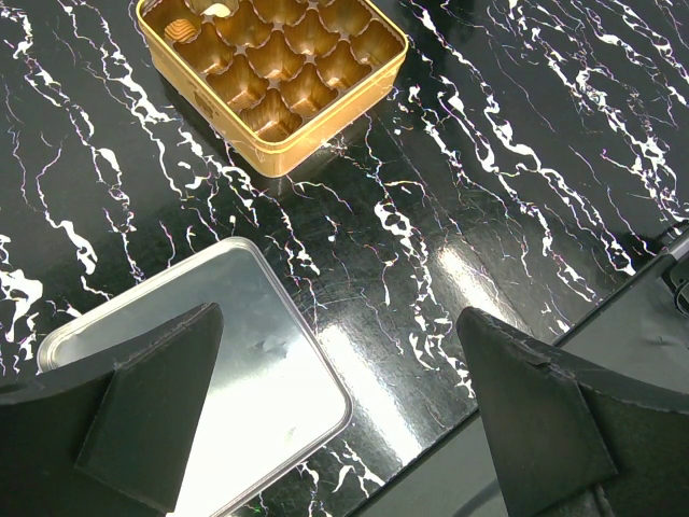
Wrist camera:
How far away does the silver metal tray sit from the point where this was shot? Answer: 0.340 m
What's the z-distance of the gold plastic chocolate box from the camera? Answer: 0.361 m
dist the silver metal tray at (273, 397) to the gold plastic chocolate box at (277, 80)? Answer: 0.268 m
